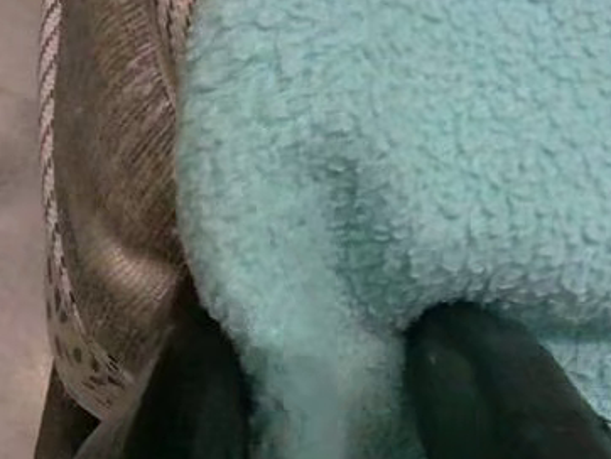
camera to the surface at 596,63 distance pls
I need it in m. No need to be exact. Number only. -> 0.08
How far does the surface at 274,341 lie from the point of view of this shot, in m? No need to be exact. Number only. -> 0.07
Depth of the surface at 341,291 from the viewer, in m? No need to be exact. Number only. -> 0.08
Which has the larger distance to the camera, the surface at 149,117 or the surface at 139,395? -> surface at 149,117
